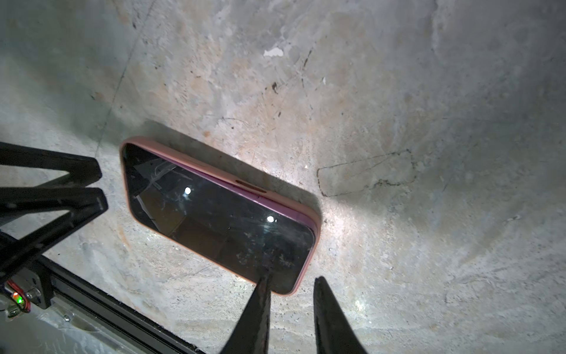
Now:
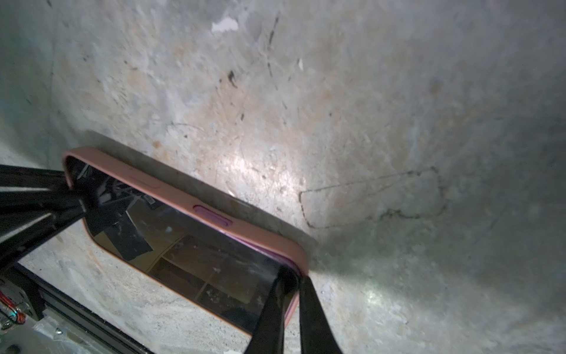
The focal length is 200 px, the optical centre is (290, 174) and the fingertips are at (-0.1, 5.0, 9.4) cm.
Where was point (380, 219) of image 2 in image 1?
[374, 187]
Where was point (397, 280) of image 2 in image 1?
[385, 234]
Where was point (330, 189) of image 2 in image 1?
[339, 166]
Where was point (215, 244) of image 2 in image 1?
[249, 212]
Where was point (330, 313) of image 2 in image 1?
[335, 267]
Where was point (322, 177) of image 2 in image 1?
[334, 157]
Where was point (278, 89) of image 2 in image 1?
[307, 96]
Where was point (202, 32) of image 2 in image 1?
[256, 55]
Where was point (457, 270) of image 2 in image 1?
[425, 222]
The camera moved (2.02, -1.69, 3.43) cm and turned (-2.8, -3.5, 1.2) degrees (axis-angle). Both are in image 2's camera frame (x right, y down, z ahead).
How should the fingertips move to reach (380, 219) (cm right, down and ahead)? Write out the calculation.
Match in image 1: (374, 187)
Lens distortion: small, but non-square pixels can throw off triangulation
Estimated depth: about 8.2 cm
Right of the camera = (x - centre x) * depth / focal length = (380 - 290) * 8.2 / 200 = 3.7 cm
Down from the camera = (y - centre y) * depth / focal length = (219 - 174) * 8.2 / 200 = 1.8 cm
From the fingertips = (right, down, depth) - fingertips = (3.7, 1.8, 8.2) - (-0.1, 5.0, 9.4) = (3.8, -3.2, -1.2) cm
Between the fingers? no
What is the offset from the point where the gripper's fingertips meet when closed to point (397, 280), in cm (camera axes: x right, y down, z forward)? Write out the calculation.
Match in image 1: (385, 234)
Lens distortion: small
Without the rotation = (385, 234) rotated by (2.8, 3.5, -1.2) degrees = (400, 223)
Disparity in y = 223 - 280 = -57 px
Pixels from centre = 223 - 174 = 49 px
Depth = (focal length * move down - pixels from centre * move ahead) / disparity = (200 * (-1.69) - 49 * 3.43) / (-57) = (-338 - 168.07) / (-57) = -506.07 / (-57) = 8.9 cm
Right of the camera: about 4.7 cm
Down from the camera: about 4.4 cm
From the fingertips = (right, down, depth) - fingertips = (4.7, 4.4, 8.9) - (-0.1, 5.0, 9.4) = (4.8, -0.6, -0.5) cm
Between the fingers? maybe
